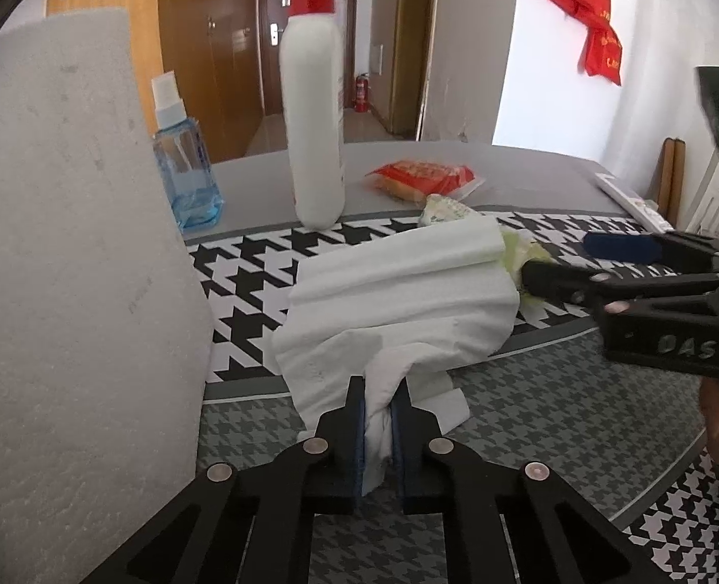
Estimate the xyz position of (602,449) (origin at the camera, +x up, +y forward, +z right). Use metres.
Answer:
(-0.077, 0.104, 0.119)

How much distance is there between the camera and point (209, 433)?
4.67 inches

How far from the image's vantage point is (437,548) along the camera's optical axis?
3.38 inches

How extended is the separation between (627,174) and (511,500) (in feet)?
6.842

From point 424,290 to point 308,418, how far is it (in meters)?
0.081

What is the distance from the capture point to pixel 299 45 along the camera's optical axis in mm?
130

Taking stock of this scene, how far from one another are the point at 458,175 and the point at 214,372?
22.1 cm

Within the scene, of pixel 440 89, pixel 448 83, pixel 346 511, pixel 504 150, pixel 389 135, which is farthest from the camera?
pixel 389 135

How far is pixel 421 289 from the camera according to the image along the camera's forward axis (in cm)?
15.1

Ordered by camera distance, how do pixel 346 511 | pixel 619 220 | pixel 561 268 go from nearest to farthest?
pixel 346 511
pixel 561 268
pixel 619 220

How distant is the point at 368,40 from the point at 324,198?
142.34 inches

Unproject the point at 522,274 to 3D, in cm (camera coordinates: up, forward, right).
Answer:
(0.9, 14.3, 8.2)

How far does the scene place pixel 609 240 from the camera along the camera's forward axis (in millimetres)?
148

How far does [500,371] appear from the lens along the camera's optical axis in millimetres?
139

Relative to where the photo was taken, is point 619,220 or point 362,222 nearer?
point 362,222

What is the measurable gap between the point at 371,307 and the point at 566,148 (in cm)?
153.3

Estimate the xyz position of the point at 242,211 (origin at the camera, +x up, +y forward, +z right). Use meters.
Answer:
(0.066, 0.238, -0.096)

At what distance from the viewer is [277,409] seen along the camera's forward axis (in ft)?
0.422

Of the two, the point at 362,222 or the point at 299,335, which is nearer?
the point at 299,335

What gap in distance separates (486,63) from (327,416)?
1436mm

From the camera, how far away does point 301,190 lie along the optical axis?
19.4cm

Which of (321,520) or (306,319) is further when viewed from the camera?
(306,319)

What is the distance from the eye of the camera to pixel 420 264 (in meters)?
0.151
